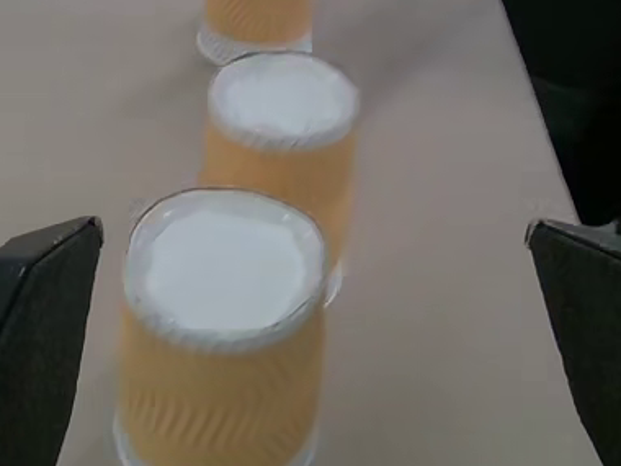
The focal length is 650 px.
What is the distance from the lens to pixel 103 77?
1.132ft

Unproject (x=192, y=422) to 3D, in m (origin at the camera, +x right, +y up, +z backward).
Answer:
(-0.031, -0.049, -0.167)

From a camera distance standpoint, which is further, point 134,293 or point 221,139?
point 221,139

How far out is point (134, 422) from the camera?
0.180 metres

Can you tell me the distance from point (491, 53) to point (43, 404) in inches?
15.02

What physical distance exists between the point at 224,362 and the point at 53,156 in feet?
0.623

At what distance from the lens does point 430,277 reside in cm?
27.2

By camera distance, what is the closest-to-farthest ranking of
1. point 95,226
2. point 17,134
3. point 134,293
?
point 95,226
point 134,293
point 17,134

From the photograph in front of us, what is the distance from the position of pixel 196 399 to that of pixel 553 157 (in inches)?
9.83

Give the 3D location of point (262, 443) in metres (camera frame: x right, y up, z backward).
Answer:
(-0.014, -0.059, -0.182)

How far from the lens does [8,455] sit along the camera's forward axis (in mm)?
66

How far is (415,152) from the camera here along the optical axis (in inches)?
12.94

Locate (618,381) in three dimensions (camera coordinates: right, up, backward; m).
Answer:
(0.038, -0.018, -0.082)

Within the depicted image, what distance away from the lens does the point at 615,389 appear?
83 mm

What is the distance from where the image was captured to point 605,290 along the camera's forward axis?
0.278 feet

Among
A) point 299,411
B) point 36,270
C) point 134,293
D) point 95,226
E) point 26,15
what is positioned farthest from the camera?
point 26,15

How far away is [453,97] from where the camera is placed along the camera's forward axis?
14.44 inches

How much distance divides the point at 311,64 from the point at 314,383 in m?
0.109

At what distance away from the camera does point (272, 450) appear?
18.8 cm

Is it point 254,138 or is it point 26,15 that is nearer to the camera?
point 254,138

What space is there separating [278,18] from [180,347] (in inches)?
9.78

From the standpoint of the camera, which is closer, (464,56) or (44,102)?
(44,102)

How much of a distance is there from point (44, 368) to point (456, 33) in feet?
1.285
